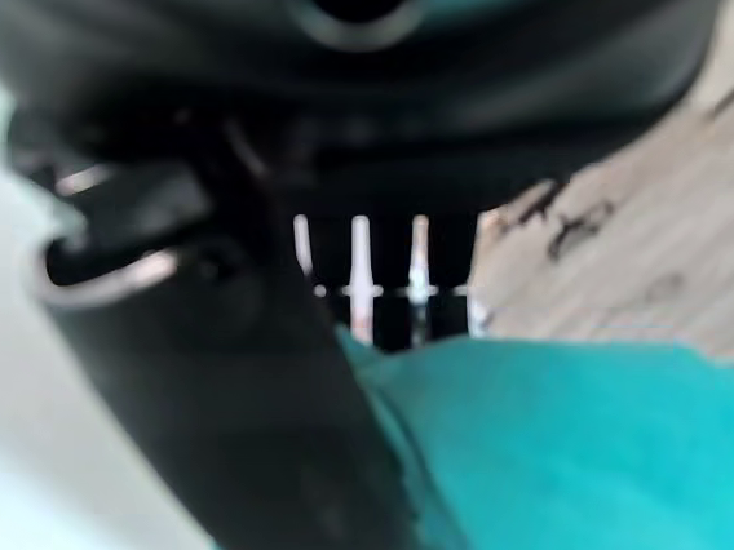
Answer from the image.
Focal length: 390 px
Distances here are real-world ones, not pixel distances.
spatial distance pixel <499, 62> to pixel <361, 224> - 5.8 cm
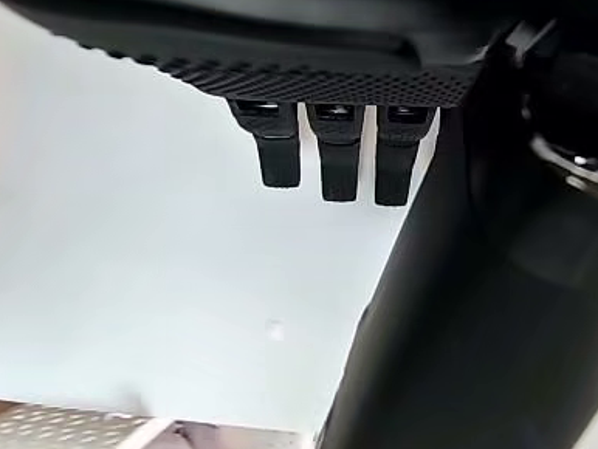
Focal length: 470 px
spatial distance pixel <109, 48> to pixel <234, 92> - 2.2 cm
